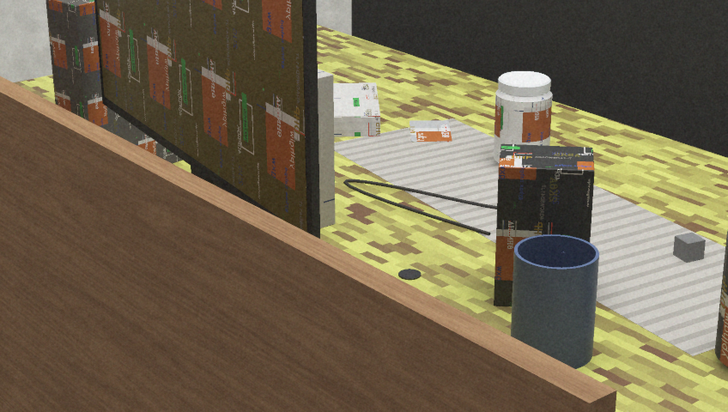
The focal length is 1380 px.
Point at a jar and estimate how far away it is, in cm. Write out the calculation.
Location: (522, 110)
Edges: (494, 116), (550, 118)
Apparent size = √((550 - 494)² + (118 - 116)²) = 56 px
Real size ≈ 6.8 cm
Depth = focal length × real size / apparent size = 1380 × 6.8 / 56 = 167.6 cm
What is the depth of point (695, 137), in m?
1.913
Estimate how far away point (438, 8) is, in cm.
227.0
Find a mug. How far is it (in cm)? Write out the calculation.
Location: (555, 296)
Edges: (512, 298), (595, 303)
Apparent size = √((595 - 512)² + (303 - 298)²) = 83 px
Real size ≈ 7.3 cm
Depth = focal length × real size / apparent size = 1380 × 7.3 / 83 = 121.4 cm
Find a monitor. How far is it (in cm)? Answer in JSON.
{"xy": [222, 92], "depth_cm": 131.2}
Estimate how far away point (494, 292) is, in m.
1.390
